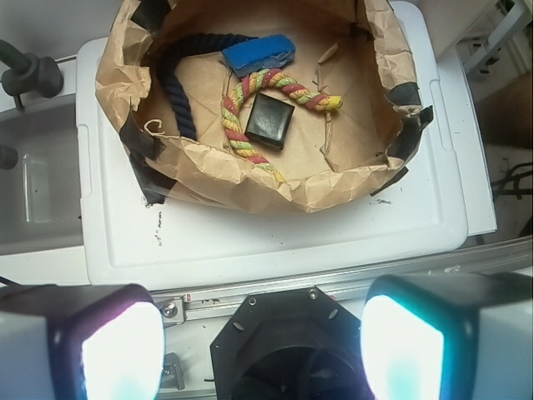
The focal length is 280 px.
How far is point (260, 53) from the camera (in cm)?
28.6
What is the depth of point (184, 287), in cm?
28.4
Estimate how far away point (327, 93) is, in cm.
30.3
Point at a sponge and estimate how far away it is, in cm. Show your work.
Pixel: (271, 52)
Opposite edges: (227, 64), (293, 46)
Size in the image = sqrt((293 - 227)^2 + (64 - 46)^2) = 68 px
Physical size ≈ 7.5 cm
Distance = focal length * physical size / size in the image = 280 * 7.5 / 68 = 30.9 cm
